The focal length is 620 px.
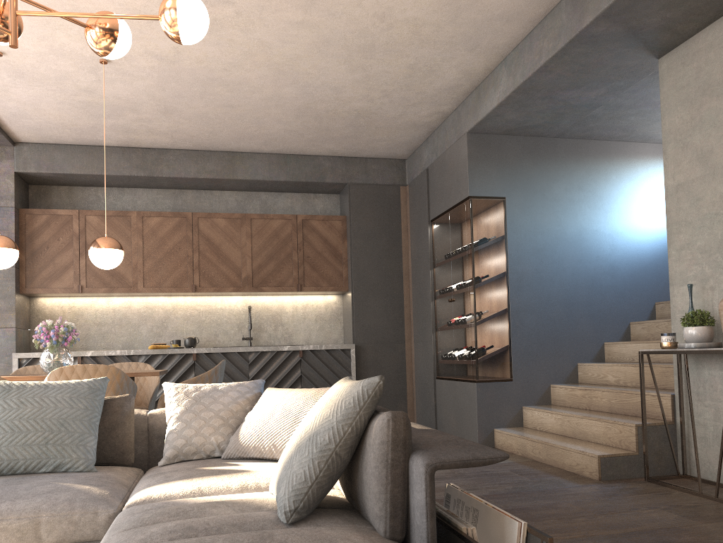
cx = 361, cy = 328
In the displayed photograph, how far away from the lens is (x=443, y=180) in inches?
237

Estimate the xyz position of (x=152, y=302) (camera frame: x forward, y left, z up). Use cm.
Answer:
(691, 231, 29)

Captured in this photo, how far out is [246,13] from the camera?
4011 millimetres

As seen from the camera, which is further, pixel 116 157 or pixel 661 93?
pixel 116 157

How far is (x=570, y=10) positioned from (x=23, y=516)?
399cm

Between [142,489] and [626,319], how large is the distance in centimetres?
475

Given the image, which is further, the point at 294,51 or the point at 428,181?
the point at 428,181

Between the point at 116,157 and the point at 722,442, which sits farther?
the point at 116,157

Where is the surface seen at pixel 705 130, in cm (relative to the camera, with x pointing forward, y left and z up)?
(380, -210, 121)

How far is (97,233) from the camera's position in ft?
21.3

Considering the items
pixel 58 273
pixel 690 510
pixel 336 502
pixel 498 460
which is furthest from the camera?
pixel 58 273

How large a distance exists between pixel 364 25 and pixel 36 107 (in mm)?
3070

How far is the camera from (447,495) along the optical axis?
89.5 inches

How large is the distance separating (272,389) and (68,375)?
4.53 ft

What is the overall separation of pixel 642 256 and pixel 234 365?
4142 mm

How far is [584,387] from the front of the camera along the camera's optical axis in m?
5.05

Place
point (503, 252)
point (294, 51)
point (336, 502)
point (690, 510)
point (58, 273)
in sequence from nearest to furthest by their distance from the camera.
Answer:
point (336, 502) → point (690, 510) → point (294, 51) → point (503, 252) → point (58, 273)

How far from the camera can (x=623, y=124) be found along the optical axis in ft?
17.7

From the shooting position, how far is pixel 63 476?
2.58 metres

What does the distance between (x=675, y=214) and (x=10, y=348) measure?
593 centimetres

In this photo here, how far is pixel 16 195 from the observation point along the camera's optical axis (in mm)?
6253

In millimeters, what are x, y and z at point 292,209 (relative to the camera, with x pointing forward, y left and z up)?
(7316, 808, 1396)

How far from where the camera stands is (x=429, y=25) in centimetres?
424
